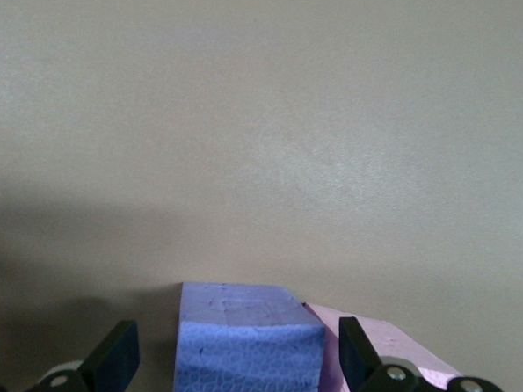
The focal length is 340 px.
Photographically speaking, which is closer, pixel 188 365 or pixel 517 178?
pixel 188 365

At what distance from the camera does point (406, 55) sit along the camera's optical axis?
0.687 feet

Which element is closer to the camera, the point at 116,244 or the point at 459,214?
the point at 116,244

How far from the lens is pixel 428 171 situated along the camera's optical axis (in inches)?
8.39

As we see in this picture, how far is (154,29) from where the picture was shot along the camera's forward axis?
0.598ft

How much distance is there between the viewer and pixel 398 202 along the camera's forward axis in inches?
8.25

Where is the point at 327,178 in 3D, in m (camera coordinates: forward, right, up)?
(0.201, 0.039, 0.010)

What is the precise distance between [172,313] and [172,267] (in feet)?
0.08

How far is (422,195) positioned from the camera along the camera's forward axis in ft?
0.70

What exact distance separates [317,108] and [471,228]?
0.13 m

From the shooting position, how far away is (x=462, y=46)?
0.710 ft

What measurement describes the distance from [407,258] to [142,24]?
0.20 meters

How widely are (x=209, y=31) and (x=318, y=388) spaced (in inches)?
7.35

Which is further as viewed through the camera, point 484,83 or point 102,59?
point 484,83

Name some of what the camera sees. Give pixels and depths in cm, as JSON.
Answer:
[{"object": "purple block", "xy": [246, 356], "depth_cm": 13.2}]

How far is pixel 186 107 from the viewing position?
186 mm

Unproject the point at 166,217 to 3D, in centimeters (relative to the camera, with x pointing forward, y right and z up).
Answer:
(18.5, -5.2, -1.2)

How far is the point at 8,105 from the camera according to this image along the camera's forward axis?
0.557 ft
